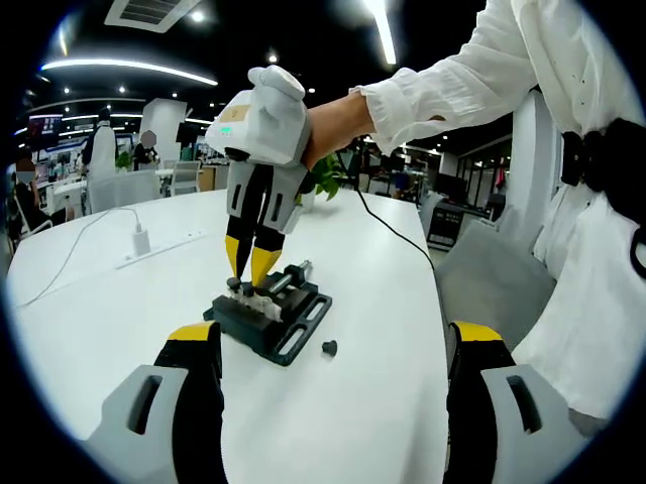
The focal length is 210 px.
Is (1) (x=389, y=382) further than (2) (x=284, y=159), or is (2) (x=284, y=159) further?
(1) (x=389, y=382)

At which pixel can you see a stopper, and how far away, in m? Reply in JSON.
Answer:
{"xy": [330, 348], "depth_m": 0.225}

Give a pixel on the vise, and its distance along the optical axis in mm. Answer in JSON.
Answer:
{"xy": [267, 316], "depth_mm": 219}

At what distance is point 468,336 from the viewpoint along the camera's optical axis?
0.256 feet

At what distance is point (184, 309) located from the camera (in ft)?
0.793

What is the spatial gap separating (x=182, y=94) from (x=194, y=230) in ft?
19.615

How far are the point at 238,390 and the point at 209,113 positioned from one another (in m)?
6.706

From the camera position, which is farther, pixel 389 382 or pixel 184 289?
pixel 184 289

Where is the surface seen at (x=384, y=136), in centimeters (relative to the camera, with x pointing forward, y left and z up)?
(20.9, -5.8, 10.7)

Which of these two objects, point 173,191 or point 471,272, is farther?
point 173,191

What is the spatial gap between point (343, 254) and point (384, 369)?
1.119 ft

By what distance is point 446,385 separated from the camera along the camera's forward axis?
0.180 meters

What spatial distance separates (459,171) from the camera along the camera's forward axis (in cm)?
512.3

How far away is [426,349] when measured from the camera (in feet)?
0.798

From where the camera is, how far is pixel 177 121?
4070 millimetres

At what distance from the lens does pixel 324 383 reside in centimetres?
18.5

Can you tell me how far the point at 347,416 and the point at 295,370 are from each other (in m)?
0.077

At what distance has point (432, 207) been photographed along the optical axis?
8.843 ft

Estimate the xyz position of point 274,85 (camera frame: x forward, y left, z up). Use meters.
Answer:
(0.111, 0.037, 0.099)
